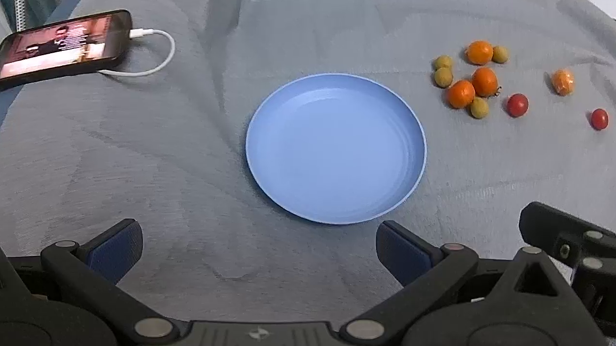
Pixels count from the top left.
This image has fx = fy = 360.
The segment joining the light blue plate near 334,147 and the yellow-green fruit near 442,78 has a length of 18.5 centimeters.
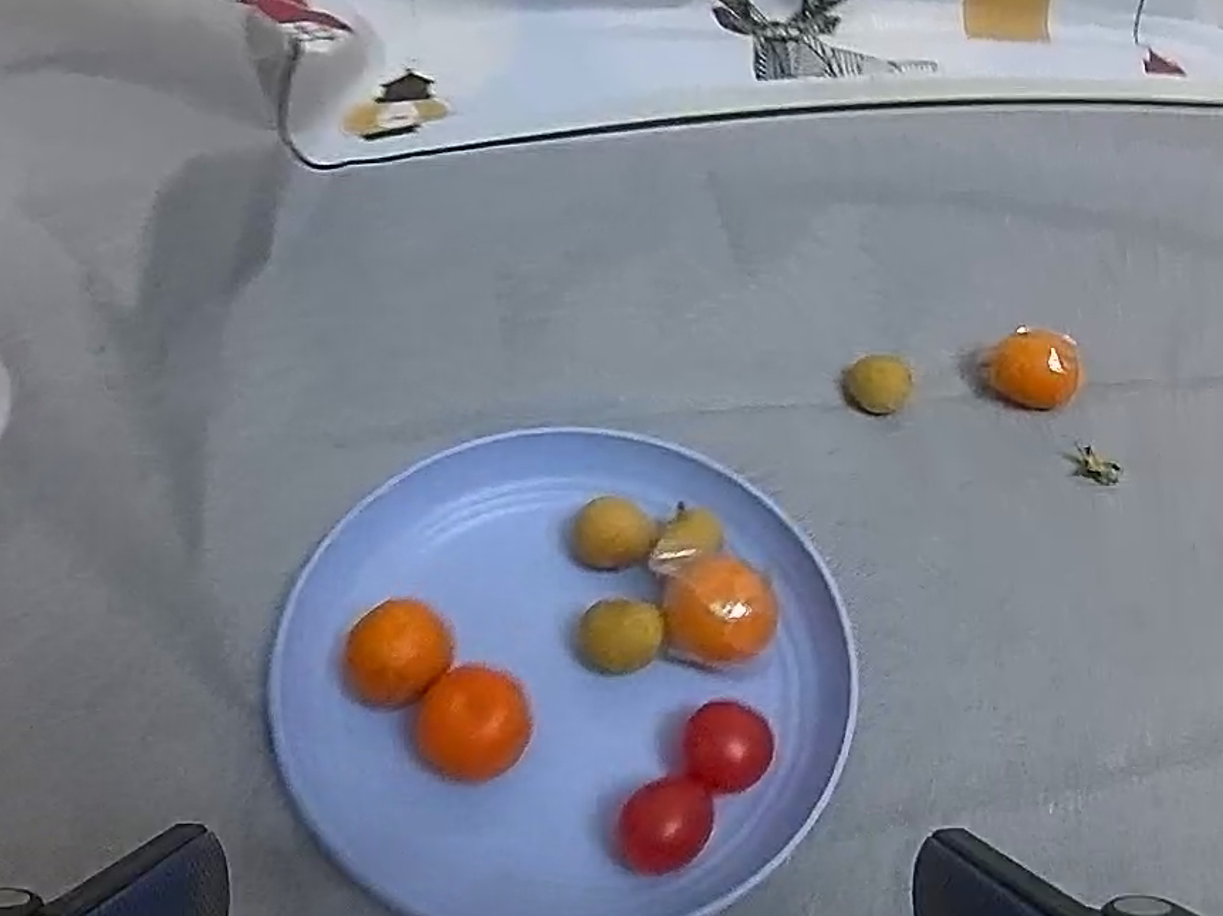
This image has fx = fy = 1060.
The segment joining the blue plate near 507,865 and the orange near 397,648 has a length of 8.0 centimeters.
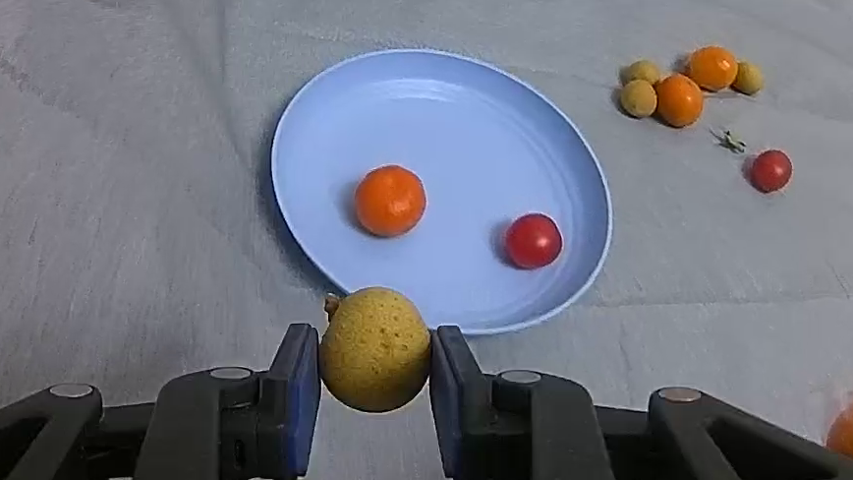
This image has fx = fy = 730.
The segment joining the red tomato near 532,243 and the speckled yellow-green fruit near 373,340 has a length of 27.3 centimeters.
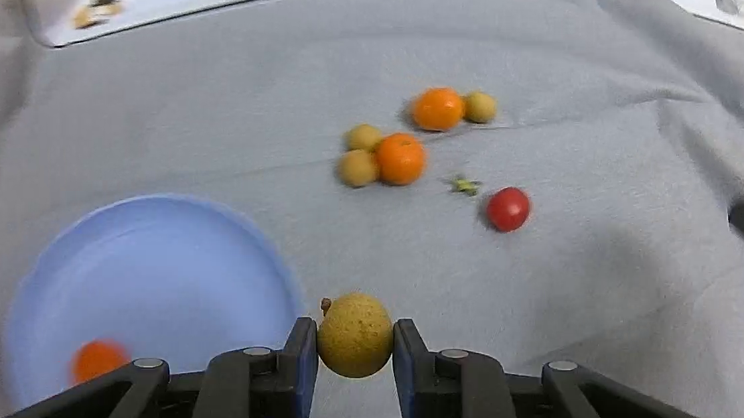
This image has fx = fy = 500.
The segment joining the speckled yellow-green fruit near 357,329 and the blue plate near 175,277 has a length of 21.6 centimeters.
